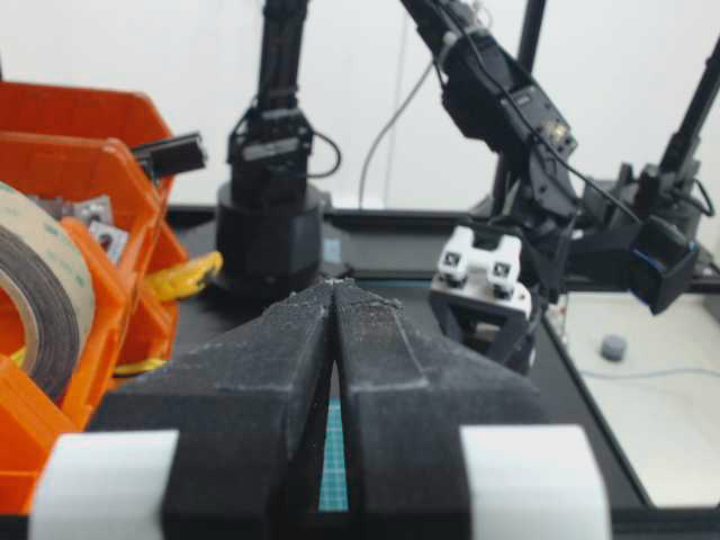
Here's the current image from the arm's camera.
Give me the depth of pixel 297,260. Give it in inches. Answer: 29.5 inches.
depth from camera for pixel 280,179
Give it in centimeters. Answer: 71.0 centimeters.
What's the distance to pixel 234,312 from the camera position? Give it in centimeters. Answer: 72.4 centimeters.
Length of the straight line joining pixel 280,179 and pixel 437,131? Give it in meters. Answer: 1.035 meters.
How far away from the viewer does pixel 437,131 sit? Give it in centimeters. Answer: 168.0 centimeters.
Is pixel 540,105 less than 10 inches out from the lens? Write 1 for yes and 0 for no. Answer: 0
